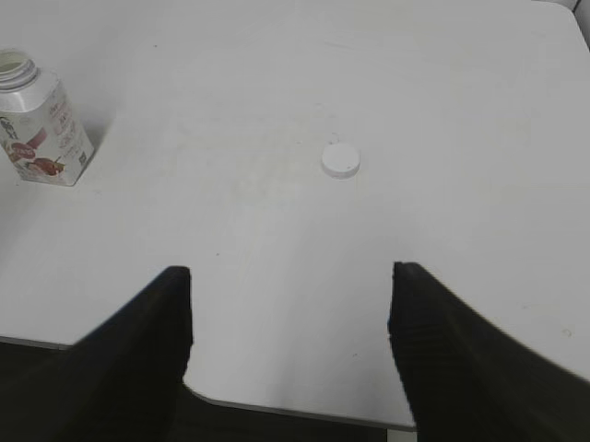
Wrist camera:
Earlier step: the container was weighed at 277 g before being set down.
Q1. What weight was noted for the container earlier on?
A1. It was noted as 277 g.

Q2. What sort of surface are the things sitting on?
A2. A plain white tabletop

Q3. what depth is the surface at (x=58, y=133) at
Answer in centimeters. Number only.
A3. 40.1

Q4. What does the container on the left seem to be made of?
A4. It looks like it's made of plastic.

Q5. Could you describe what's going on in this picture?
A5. A small white disc lies on a pale surface, with an open container bearing a colourful printed label off to the left. Two dark gripper fingers reach in from the bottom of the view, with nothing held between them.

